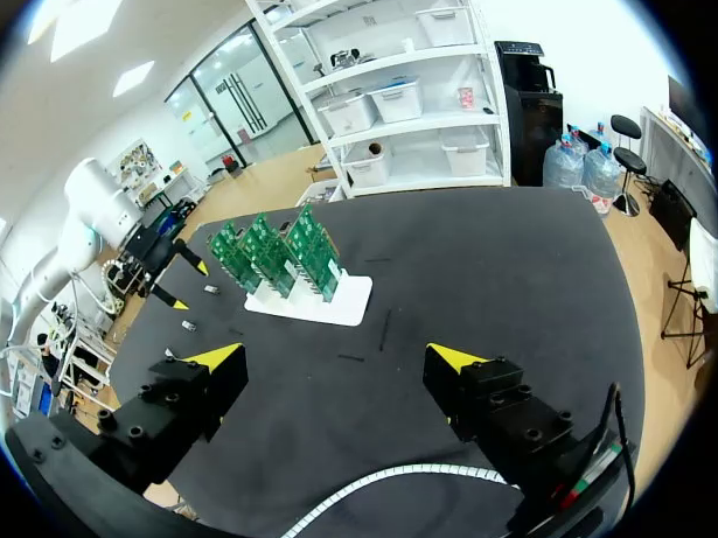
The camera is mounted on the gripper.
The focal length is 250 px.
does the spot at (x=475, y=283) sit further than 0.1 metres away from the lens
yes
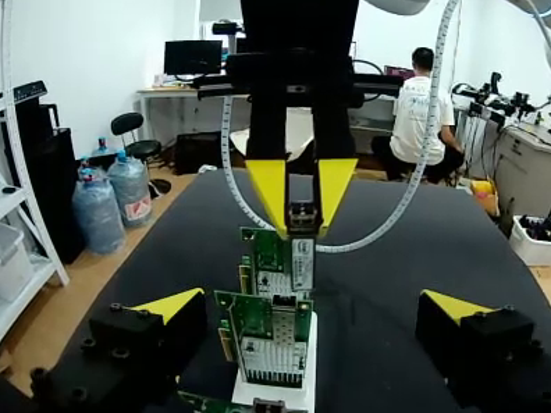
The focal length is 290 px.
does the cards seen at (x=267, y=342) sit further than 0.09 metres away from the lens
yes
